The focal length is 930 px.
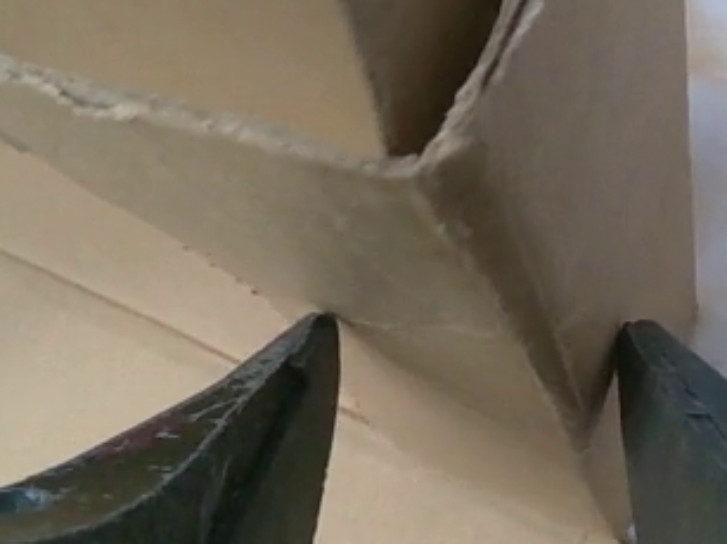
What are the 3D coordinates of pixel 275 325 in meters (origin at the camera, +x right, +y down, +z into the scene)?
(-0.025, 0.015, 0.282)

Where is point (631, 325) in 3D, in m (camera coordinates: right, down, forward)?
(0.041, 0.008, 0.138)

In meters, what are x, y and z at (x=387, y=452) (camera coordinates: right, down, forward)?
(0.007, 0.049, 0.257)

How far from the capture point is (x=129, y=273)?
30.9cm

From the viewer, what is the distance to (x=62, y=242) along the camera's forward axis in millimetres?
323

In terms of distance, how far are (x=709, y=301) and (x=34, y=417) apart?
0.209 metres

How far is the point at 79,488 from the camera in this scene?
0.282 ft

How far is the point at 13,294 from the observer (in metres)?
0.325

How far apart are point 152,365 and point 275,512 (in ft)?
0.638

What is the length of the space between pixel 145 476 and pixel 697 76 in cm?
21.0

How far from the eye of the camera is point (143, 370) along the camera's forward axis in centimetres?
29.7

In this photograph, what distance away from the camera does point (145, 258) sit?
12.11 inches

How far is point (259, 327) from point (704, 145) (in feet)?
0.457

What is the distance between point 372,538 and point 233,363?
0.223 feet

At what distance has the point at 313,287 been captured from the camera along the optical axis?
0.136 metres

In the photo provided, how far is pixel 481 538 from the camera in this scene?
241mm

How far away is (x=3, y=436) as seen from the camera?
311mm
